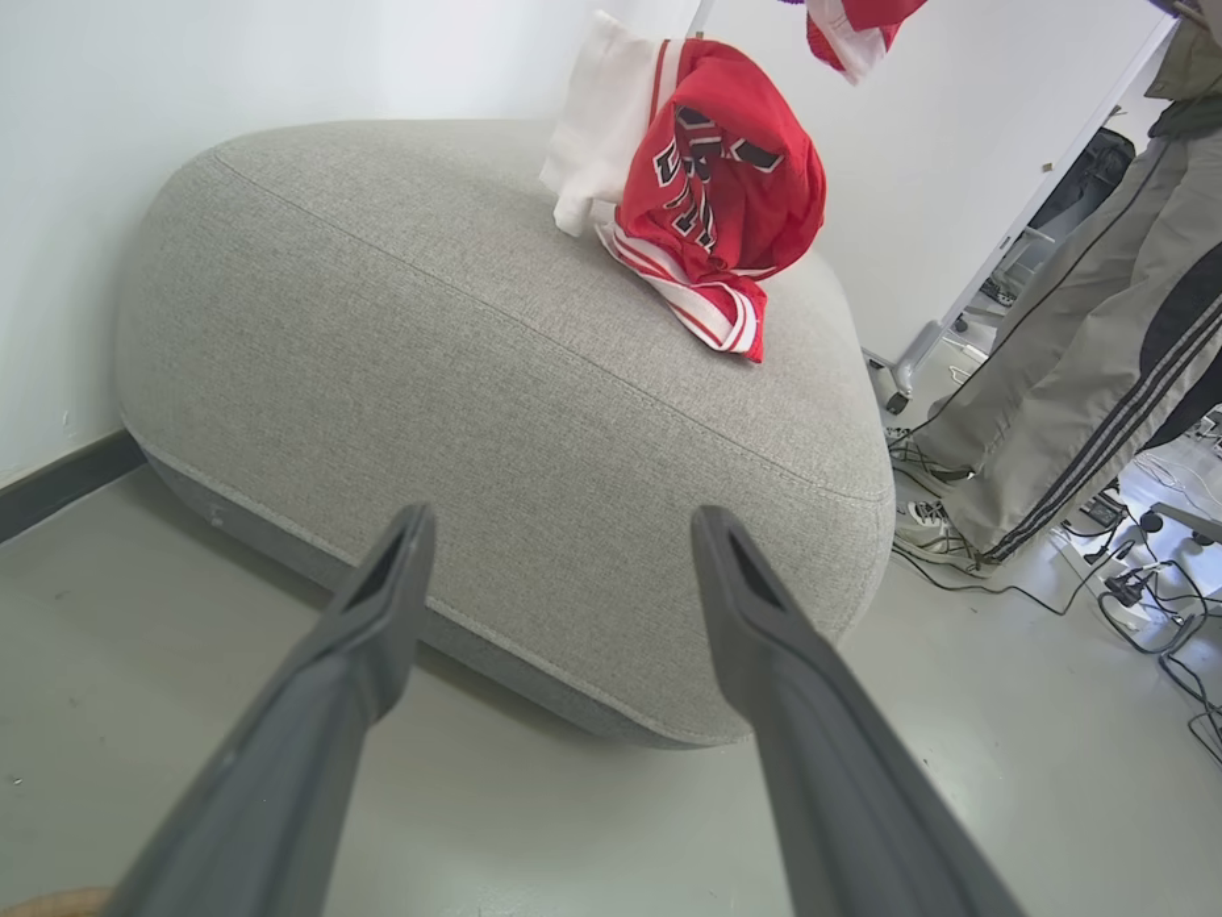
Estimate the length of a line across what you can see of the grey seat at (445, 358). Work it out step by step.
Actual size ~ 54.6 cm
Opposite edges: (155, 204), (875, 586)
Apparent size = sqrt((875 - 155)**2 + (586 - 204)**2) = 815 px
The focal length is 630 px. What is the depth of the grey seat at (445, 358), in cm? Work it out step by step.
Distance from the camera = focal length * actual size / apparent size = 630 * 54.6 / 815 = 42.2 cm
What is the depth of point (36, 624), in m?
0.459
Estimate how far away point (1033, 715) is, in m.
0.913
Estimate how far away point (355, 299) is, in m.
0.389
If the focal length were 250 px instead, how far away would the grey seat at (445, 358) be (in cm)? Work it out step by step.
Distance from the camera = focal length * actual size / apparent size = 250 * 54.6 / 815 = 16.7 cm
